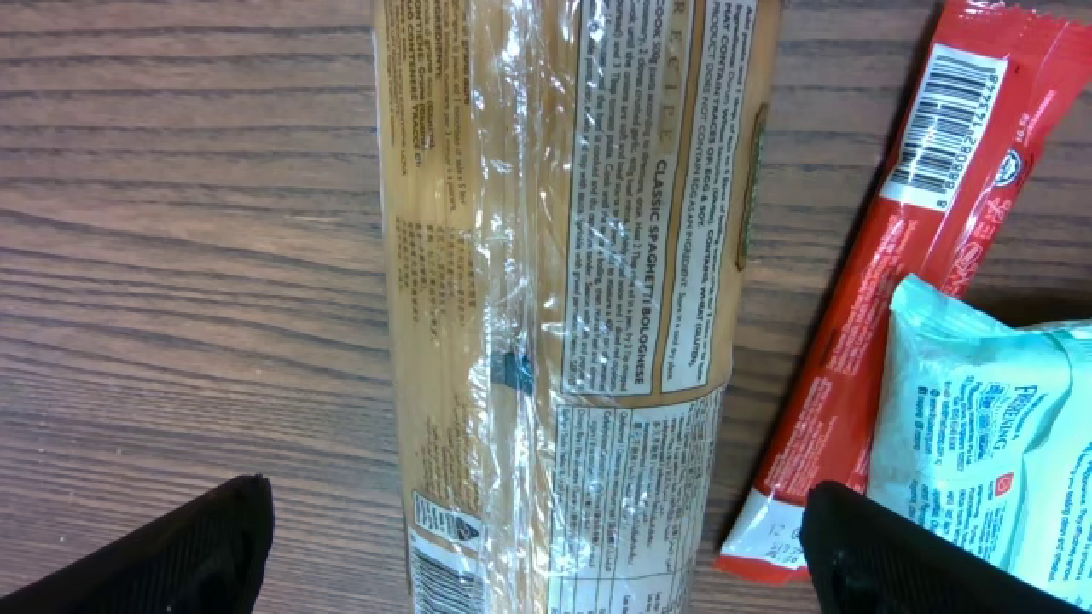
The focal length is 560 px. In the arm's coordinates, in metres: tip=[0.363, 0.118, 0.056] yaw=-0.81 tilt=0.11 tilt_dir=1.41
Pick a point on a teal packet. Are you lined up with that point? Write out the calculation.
Teal packet: at (980, 469)
Spot straight below the gripper: (548, 426)
Error right in the picture ≈ 0.096 m
Error up in the picture ≈ -0.010 m
Picture right, in the arm's axes = (cos(yaw), sin(yaw)) = (cos(-0.81), sin(-0.81)) = (0.689, -0.724)
Picture up, in the arm's axes = (-sin(yaw), cos(yaw)) = (0.724, 0.689)
Move = error right × picture right + error up × picture up = 0.096 × (0.689, -0.724) + (-0.010) × (0.724, 0.689) = (0.059, -0.076) m
Target = tip + move = (0.363, 0.118) + (0.059, -0.076) = (0.422, 0.042) m
Length of the move = √(0.059² + (-0.076)²) = 0.096 m
Lined up (within 0.02 m)? 0.096 ≥ 0.02, so no
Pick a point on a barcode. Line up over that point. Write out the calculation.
Barcode: at (961, 84)
Spot straight below the gripper: (548, 426)
Error right in the picture ≈ 0.084 m
Error up in the picture ≈ 0.071 m
Picture right, in the arm's axes = (cos(yaw), sin(yaw)) = (cos(-0.81), sin(-0.81)) = (0.689, -0.724)
Picture up, in the arm's axes = (-sin(yaw), cos(yaw)) = (0.724, 0.689)
Move = error right × picture right + error up × picture up = 0.084 × (0.689, -0.724) + 0.071 × (0.724, 0.689) = (0.109, -0.012) m
Target = tip + move = (0.363, 0.118) + (0.109, -0.012) = (0.472, 0.106) m
Length of the move = √(0.109² + (-0.012)²) = 0.110 m
Lined up before the move (within 0.02 m)? 0.110 ≥ 0.02, so no
